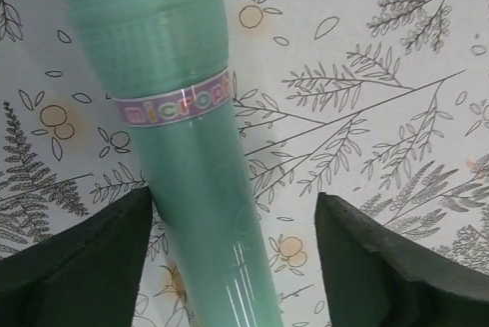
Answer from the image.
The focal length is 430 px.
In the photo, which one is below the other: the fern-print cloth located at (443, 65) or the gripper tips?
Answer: The gripper tips appear below the fern-print cloth located at (443, 65) in the photo.
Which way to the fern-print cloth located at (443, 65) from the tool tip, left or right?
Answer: The fern-print cloth located at (443, 65)? right.
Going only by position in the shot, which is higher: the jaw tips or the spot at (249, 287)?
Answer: The jaw tips are higher in the shot.
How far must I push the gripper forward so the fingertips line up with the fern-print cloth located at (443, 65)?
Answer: The fern-print cloth located at (443, 65) is 0.059 m ahead.
